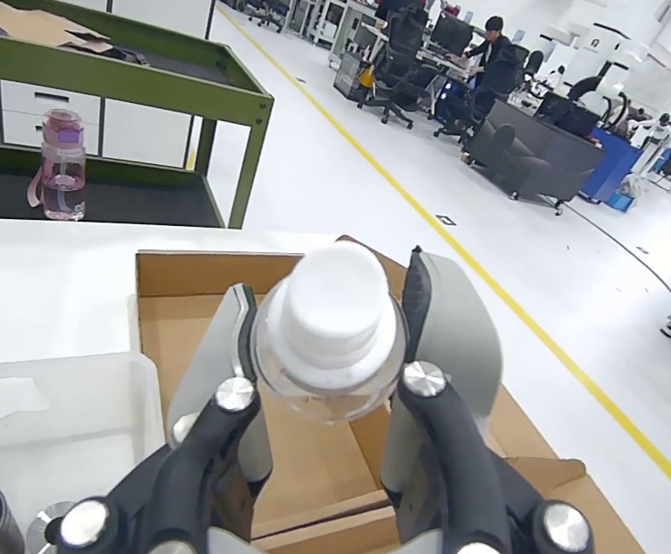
The camera sees the spot at pixel <632, 509> at a depth of 1.26 m.
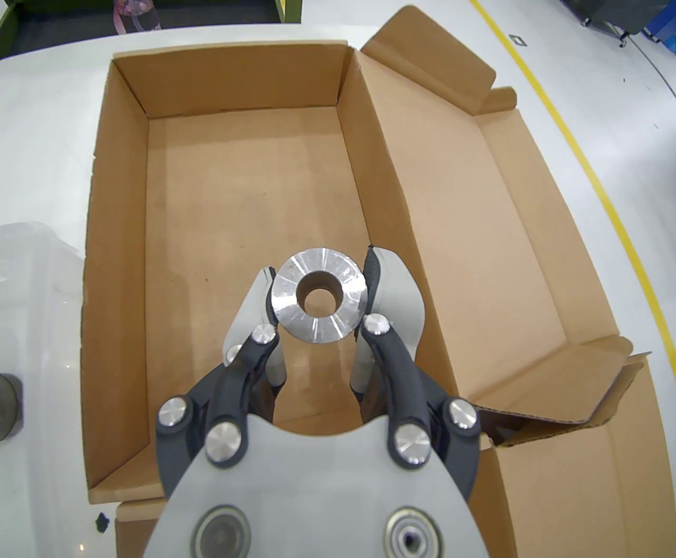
The camera sees the spot at pixel <534, 89> at a depth of 1.36 m.
